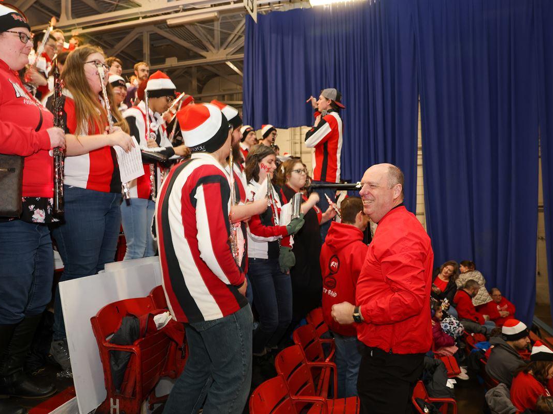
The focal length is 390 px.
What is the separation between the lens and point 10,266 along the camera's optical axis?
5.27 feet

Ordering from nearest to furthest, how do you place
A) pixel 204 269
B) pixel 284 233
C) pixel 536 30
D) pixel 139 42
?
pixel 204 269 → pixel 284 233 → pixel 536 30 → pixel 139 42

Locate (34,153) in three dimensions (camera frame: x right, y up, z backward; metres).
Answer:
(-1.02, 0.23, -1.67)

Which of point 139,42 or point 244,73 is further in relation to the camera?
point 139,42

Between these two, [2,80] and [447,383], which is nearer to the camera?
[2,80]

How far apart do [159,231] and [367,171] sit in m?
1.12

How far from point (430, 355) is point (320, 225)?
153 cm

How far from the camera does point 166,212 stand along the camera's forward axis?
1630mm

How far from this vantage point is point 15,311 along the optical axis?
165 cm

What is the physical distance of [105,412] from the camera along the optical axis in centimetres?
198

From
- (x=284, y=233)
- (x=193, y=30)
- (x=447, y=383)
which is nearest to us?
(x=284, y=233)

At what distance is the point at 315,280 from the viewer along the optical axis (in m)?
3.60

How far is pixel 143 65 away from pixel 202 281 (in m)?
3.69

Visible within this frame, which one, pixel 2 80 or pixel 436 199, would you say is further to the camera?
pixel 436 199

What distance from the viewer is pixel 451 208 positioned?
17.1 feet

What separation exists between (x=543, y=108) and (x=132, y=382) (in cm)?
540

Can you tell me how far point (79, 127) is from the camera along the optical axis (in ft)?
6.76

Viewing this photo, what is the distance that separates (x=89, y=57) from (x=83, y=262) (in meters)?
1.10

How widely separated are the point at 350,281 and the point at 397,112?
3.44 metres

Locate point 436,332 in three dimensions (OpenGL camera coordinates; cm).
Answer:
(163, -129, -399)

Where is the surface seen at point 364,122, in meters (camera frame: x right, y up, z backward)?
(1.22, 1.17, -5.44)

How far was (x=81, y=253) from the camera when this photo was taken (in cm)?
209

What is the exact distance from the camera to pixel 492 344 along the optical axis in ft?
12.7
